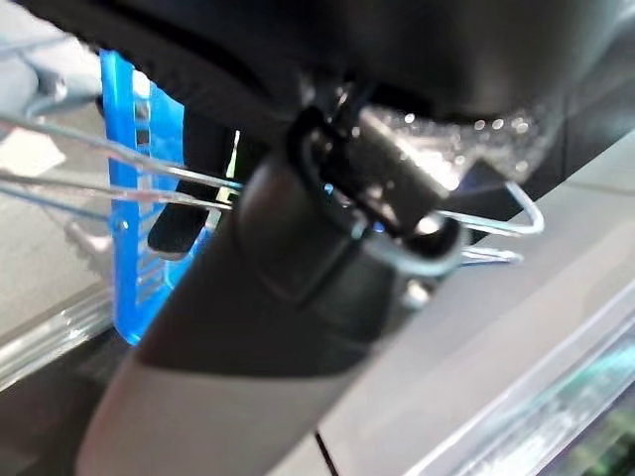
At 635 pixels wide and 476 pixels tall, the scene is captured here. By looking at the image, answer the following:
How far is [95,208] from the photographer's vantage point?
477mm

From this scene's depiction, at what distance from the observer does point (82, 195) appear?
18.32 inches

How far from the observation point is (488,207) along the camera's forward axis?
26.06 inches

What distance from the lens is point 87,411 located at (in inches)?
17.95

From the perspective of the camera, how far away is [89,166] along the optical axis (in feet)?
1.498

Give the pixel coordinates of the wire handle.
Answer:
(496,226)
